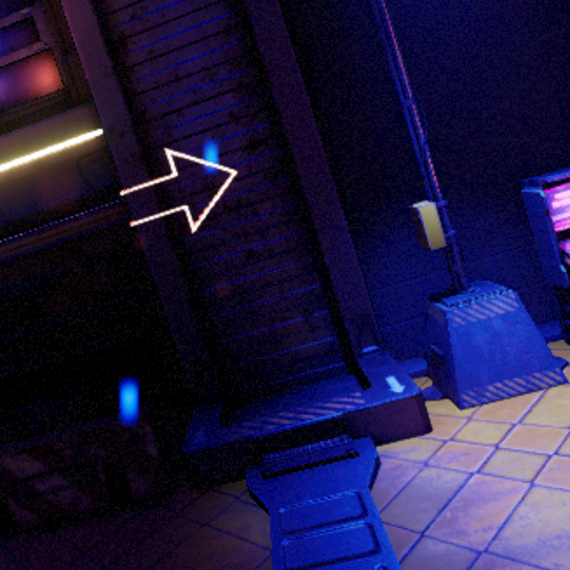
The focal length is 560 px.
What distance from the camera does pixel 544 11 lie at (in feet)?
23.7

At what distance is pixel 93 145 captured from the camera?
703cm

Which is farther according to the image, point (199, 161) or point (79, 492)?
point (199, 161)

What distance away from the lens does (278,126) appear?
701 centimetres

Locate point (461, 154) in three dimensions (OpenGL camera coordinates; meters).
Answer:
(2.09, 1.65, -7.43)

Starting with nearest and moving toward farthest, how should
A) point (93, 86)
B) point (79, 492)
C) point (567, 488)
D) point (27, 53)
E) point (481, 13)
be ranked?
point (567, 488) < point (79, 492) < point (93, 86) < point (481, 13) < point (27, 53)

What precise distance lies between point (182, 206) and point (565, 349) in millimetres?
4721

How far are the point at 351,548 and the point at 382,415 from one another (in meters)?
1.70

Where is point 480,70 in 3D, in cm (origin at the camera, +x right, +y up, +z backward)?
(228, 263, -728)

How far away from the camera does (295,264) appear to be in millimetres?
7305

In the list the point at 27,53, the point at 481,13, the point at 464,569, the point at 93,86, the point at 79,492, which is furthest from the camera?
the point at 27,53

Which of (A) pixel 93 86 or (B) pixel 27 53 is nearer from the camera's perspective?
(A) pixel 93 86

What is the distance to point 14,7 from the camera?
778 centimetres

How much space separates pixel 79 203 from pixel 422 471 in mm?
5479

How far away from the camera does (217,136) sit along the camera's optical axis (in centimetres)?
698

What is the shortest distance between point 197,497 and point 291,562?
1.69m

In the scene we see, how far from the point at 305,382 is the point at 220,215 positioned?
2.46m

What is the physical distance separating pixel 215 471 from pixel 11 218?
14.8ft

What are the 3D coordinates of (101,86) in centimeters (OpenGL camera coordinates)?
(-229, 249, -655)

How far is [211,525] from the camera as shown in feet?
17.2

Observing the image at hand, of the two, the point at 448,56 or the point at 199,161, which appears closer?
the point at 199,161

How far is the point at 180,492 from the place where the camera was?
19.7 feet

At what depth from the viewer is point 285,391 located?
24.7 ft
